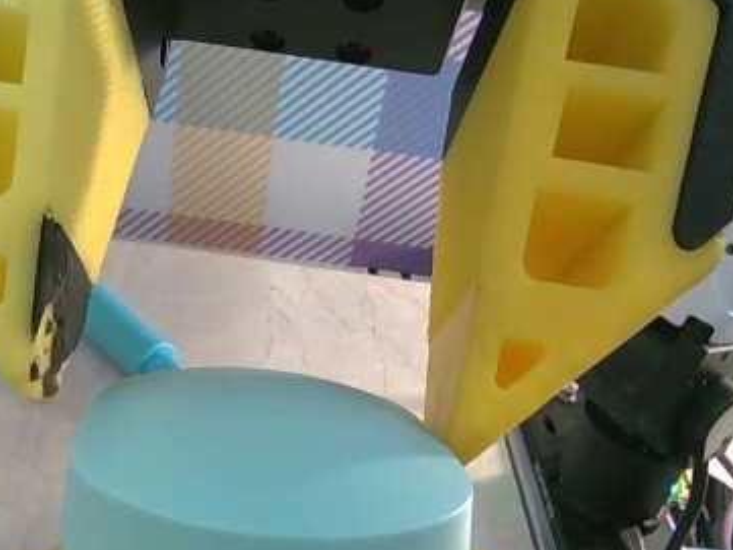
Find the distance between point (206, 226) and the camera. [cm] Roughly is fine. Say it as you would aloud.
Answer:
Seventy-four centimetres.
Find the distance between point (364, 299) and the camera. [cm] Roughly is fine. Say it as you would aloud.
Answer:
Sixty-five centimetres.
Find the distance between point (388, 141) and the camera. [cm] Roughly is fine. Say it as you would aloud.
Answer:
Seventy-one centimetres.
Find the distance between point (143, 11) and the camera. [cm] Roughly is fine. Say it as you would aloud.
Answer:
Twelve centimetres.
Find the distance between point (11, 423) and the camera. [cm] Roughly is fine. Say it as you would aloud.
Answer:
Forty-five centimetres.
Find the distance between point (285, 232) and the camera. [cm] Roughly is fine. Say it as you would aloud.
Answer:
Seventy-five centimetres.
